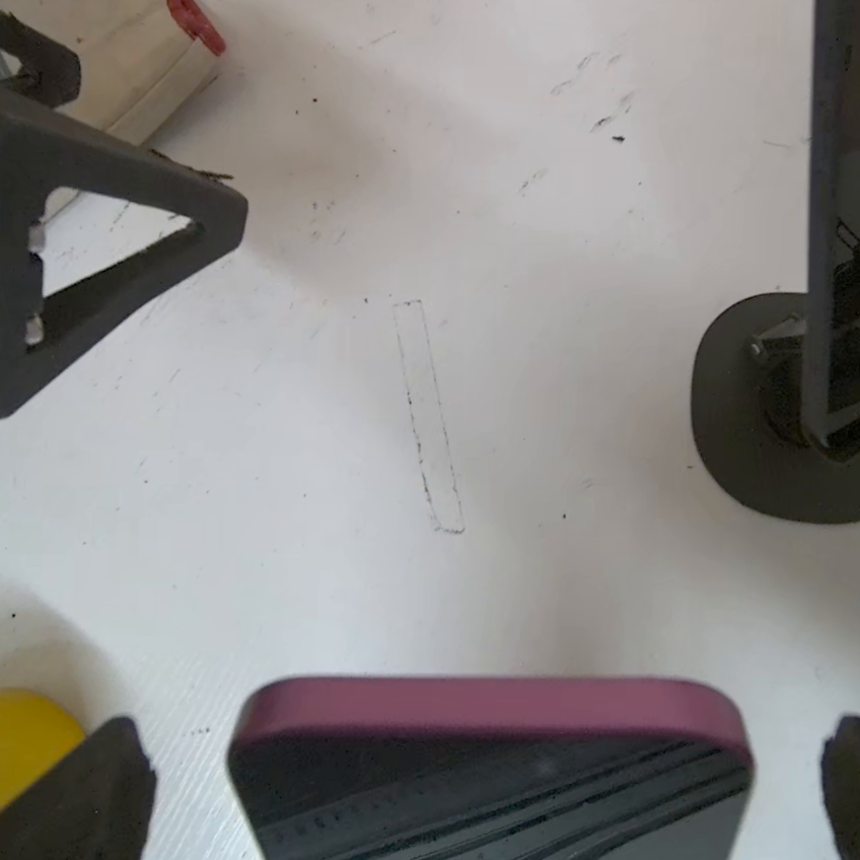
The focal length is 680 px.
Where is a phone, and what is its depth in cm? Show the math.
Pixel: (494, 830)
Opposite edges: (255, 835), (733, 835)
Size in the image = 733 - 255 = 478 px
Physical size ~ 6.4 cm
Depth = focal length * physical size / size in the image = 680 * 6.4 / 478 = 9.1 cm
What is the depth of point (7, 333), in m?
0.140
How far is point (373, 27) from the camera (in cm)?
31.0
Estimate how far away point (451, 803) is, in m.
0.088
